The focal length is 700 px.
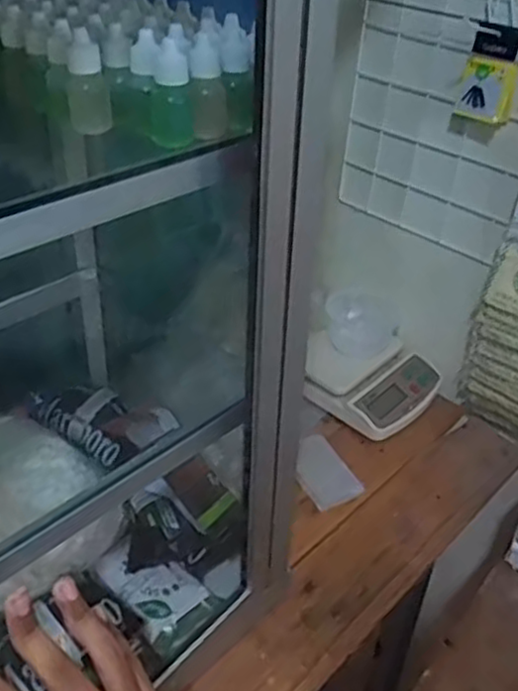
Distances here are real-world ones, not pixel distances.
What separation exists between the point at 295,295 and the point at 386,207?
0.451 meters

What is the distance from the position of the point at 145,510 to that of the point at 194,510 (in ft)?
0.154

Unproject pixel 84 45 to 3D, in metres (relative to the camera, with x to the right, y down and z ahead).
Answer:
(-0.094, -0.162, 0.371)

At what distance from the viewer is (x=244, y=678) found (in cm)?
63.3

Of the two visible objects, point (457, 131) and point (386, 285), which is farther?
point (386, 285)

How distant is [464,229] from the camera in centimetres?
82.5

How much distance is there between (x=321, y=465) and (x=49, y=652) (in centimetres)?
50.1

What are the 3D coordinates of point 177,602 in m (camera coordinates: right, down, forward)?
(-0.069, 0.217, 0.616)

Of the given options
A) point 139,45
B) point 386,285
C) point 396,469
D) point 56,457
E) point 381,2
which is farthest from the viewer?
point 386,285

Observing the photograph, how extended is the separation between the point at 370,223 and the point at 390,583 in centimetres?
43.6

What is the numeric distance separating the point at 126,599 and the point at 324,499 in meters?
0.292

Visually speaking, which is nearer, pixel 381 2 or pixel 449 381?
pixel 381 2

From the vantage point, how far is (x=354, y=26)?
0.784 m

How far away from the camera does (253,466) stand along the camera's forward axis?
537mm

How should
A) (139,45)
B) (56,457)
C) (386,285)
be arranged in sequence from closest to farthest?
(139,45) < (56,457) < (386,285)

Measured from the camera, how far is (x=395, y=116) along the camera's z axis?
0.815m

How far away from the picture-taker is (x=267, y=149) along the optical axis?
0.391m

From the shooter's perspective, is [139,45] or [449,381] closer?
[139,45]

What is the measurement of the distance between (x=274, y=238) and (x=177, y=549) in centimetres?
32.3

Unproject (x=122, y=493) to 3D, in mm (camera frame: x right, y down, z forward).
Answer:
(-94, 101, 494)

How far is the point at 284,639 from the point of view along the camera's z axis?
65.9 cm

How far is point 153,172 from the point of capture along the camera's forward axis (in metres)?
0.420

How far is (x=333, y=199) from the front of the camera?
915 mm
